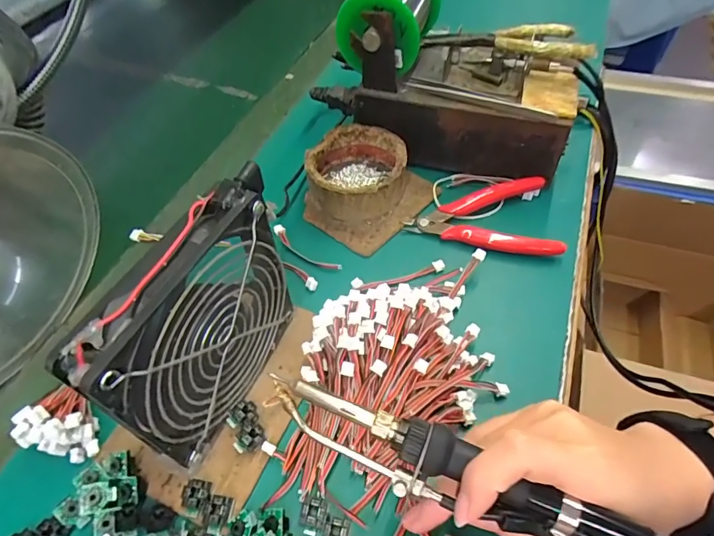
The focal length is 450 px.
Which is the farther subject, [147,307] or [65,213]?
[65,213]

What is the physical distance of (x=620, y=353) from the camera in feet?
3.773

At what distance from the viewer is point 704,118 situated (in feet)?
3.727

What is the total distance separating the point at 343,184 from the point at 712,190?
0.915 m

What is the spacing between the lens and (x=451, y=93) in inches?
14.53

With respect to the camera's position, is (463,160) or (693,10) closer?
(463,160)

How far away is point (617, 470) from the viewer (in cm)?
19.2

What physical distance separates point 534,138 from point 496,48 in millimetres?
82

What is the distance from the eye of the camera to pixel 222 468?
0.265 meters

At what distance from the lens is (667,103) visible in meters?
1.158

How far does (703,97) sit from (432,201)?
1.203 meters

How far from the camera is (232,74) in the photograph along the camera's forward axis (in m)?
0.980

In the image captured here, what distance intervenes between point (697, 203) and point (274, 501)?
1.022 meters

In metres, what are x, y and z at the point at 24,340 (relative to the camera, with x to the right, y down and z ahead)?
(-0.231, 0.050, 0.312)

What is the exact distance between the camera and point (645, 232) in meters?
1.005

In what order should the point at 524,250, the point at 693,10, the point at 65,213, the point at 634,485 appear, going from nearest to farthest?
the point at 634,485
the point at 65,213
the point at 524,250
the point at 693,10

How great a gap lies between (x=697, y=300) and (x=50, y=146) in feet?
4.375

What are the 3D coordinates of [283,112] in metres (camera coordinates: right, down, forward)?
(-0.080, -0.170, 0.490)

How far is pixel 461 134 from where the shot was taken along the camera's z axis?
0.383 meters

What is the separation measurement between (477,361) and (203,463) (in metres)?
0.182

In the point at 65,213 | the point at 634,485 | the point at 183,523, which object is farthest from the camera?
the point at 65,213

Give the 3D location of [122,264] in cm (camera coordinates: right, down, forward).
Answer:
(-19.4, -0.3, 37.1)

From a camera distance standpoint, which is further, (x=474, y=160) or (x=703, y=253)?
(x=703, y=253)
